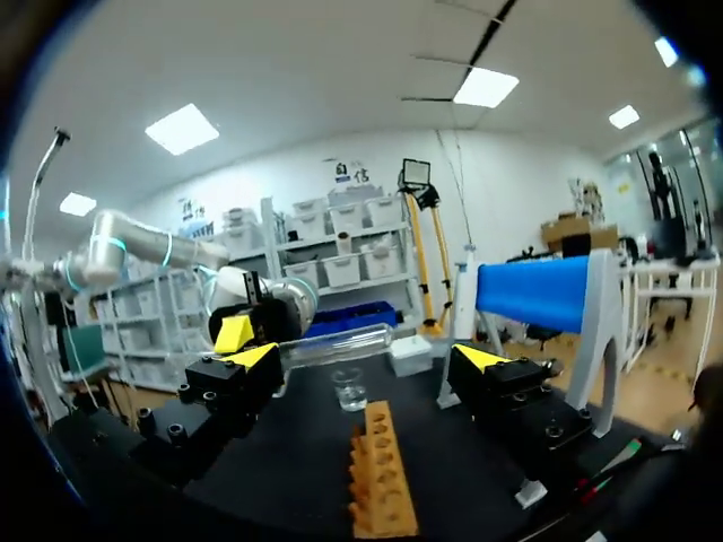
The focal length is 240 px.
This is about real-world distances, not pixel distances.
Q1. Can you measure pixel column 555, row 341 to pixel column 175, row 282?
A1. 415 cm

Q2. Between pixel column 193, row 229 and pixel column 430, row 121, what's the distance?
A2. 314 cm

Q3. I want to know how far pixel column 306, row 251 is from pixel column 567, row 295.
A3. 227 cm

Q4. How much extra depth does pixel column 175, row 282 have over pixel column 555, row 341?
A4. 34 cm

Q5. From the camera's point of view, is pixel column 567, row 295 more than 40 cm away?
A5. no

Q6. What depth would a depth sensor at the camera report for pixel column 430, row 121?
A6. 243 cm

